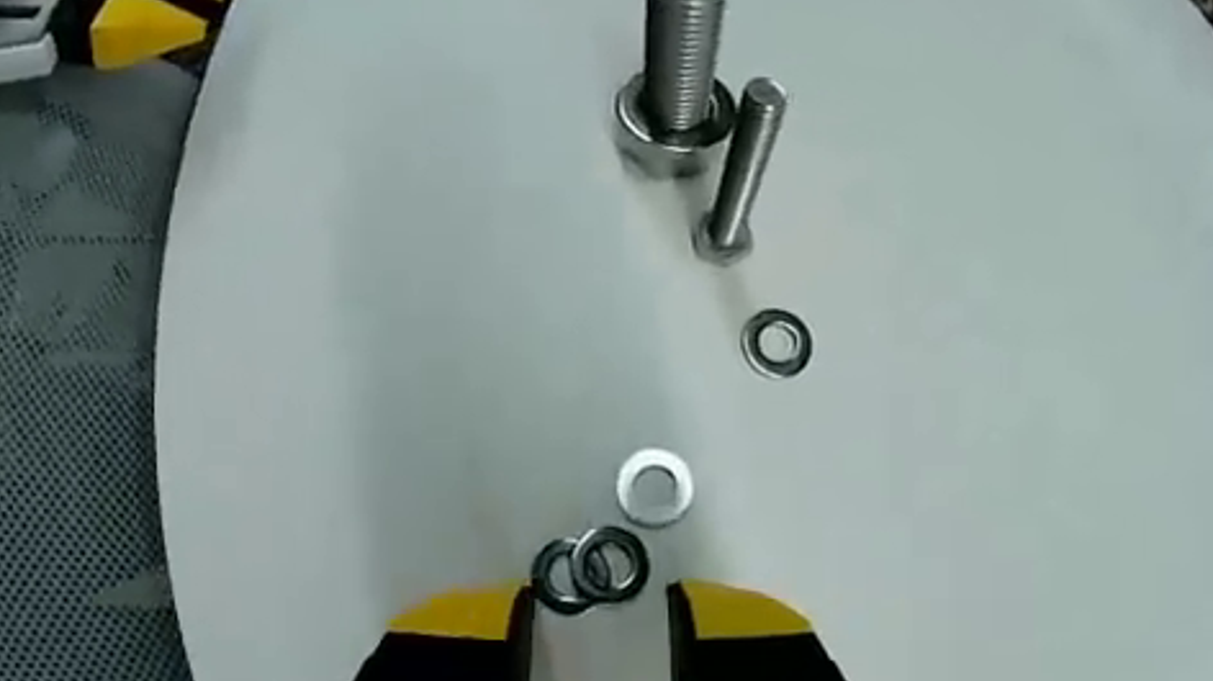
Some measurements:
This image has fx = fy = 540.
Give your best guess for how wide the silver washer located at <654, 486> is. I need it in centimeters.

1.9 centimeters

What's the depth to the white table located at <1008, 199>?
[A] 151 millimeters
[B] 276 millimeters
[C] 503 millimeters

[A]

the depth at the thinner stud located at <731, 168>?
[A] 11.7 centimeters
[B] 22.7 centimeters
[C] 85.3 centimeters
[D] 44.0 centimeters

[A]

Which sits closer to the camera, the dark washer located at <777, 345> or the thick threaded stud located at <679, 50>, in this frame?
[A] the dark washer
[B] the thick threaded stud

[B]

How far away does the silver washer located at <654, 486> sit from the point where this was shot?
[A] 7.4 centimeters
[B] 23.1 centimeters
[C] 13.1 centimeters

[C]

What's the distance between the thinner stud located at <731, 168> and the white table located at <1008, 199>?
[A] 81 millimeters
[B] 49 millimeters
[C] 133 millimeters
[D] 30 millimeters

[C]

